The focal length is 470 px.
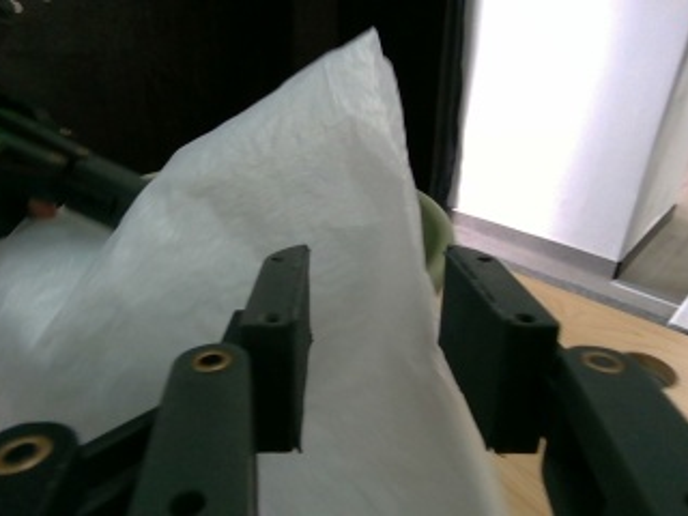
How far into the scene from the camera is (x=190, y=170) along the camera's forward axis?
137 millimetres

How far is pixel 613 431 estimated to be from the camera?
5.5cm

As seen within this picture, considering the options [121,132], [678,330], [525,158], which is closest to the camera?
[121,132]

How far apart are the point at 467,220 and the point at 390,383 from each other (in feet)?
6.540

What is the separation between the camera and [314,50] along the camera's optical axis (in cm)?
151.7

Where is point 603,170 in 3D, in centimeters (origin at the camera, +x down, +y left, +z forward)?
(-30.4, -90.2, 163.5)

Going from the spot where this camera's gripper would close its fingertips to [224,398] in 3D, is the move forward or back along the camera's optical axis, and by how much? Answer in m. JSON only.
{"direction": "back", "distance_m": 0.053}

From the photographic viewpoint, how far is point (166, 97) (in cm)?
126.4

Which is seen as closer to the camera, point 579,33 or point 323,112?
point 323,112

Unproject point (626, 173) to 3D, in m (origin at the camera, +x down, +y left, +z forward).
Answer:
(-0.289, -0.962, 1.596)

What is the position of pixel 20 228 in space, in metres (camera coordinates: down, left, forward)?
(-0.013, 0.148, 0.210)

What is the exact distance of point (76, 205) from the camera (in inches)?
7.74

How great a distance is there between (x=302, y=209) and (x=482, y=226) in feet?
6.468

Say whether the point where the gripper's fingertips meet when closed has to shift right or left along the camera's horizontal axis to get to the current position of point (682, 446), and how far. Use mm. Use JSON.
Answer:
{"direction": "right", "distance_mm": 31}

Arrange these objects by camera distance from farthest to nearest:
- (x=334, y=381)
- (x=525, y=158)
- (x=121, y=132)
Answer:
(x=525, y=158)
(x=121, y=132)
(x=334, y=381)

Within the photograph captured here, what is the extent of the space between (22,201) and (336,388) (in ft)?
0.590

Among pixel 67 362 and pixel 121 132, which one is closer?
pixel 67 362

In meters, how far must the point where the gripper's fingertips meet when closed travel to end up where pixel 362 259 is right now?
0.011

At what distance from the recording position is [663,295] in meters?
1.644

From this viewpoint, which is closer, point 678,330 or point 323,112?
point 323,112

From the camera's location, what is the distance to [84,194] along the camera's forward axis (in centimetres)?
19.5

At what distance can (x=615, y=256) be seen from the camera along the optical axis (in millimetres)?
1728

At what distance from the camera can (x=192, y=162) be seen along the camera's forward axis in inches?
5.52

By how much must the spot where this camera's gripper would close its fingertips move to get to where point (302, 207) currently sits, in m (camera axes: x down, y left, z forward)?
(-0.020, 0.018, 0.015)

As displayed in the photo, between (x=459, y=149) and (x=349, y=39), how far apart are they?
64.9cm

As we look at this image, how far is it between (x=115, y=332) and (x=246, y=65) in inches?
56.84
